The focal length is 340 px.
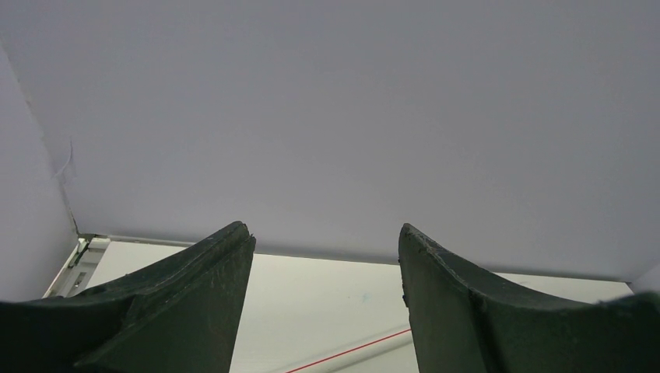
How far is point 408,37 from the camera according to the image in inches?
15.28

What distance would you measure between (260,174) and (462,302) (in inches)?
18.14

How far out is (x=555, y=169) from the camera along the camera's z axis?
547 mm

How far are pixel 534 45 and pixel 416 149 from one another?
19.1 centimetres

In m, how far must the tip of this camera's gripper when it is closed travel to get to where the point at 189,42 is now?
0.329

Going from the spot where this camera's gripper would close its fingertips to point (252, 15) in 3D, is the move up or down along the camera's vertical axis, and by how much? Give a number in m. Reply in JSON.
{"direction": "up", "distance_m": 0.204}

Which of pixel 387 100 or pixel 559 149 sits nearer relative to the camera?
pixel 387 100

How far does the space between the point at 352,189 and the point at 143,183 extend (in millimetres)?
319

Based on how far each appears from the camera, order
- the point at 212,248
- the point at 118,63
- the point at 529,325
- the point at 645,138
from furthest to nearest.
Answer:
the point at 645,138 → the point at 118,63 → the point at 212,248 → the point at 529,325

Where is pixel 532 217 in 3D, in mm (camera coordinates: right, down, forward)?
(368, 51, 622)

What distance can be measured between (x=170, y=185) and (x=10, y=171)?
17.6 centimetres

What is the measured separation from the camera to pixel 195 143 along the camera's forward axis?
1.518ft

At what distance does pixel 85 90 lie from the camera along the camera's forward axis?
40.1 centimetres

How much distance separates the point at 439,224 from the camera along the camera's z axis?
2.012ft

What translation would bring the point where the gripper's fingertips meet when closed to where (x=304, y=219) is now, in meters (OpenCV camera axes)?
(-0.047, 0.033, 0.430)

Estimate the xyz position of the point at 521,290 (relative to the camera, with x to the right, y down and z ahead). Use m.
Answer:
(0.043, 0.023, 0.077)

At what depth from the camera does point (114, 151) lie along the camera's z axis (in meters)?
0.461

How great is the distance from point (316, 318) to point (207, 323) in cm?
47.4

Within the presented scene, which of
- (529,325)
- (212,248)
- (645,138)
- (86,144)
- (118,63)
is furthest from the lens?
(645,138)

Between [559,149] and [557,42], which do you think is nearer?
[557,42]

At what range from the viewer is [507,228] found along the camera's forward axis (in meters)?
0.638

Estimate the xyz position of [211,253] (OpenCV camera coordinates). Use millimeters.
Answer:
(-38, 20, 104)

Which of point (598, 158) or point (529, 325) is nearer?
point (529, 325)

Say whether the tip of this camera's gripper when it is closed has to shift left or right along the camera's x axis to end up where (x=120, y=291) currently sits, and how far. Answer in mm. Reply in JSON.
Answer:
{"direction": "left", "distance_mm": 43}

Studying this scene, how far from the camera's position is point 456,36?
390mm

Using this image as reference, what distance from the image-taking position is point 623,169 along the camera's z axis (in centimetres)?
55.9

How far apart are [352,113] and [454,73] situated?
0.137 meters
